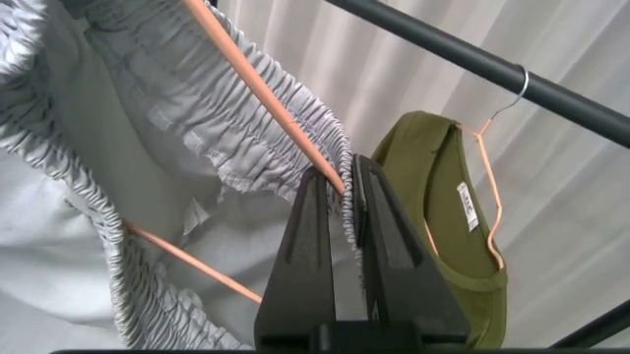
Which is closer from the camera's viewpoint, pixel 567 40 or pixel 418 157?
pixel 418 157

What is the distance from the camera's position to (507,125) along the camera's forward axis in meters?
0.875

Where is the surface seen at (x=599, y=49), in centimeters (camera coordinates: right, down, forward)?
(65.3, -28.3, 71.4)

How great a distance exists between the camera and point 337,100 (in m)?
1.143

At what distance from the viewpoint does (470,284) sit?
0.357 metres

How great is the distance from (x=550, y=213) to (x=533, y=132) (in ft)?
0.820

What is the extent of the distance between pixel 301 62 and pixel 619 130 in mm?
947

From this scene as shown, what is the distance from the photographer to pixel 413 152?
498 millimetres

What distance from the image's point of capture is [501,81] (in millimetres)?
438

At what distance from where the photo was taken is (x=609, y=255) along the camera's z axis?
0.870 metres

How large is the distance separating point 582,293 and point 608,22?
75.5 centimetres

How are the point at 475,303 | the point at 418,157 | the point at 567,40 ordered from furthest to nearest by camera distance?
the point at 567,40 → the point at 418,157 → the point at 475,303

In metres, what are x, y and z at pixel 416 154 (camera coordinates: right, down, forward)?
(0.161, -0.031, 0.487)

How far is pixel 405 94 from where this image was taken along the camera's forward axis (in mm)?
1006

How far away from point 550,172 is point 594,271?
0.332m

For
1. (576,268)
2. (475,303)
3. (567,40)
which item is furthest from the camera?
(576,268)

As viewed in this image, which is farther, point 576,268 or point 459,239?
point 576,268

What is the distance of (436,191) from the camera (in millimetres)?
441

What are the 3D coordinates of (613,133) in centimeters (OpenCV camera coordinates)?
(40.1, -5.5, 41.7)

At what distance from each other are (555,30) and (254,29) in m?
0.933

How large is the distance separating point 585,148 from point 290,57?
93.8 centimetres

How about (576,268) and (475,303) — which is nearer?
(475,303)

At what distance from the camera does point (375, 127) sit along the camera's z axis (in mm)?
1097
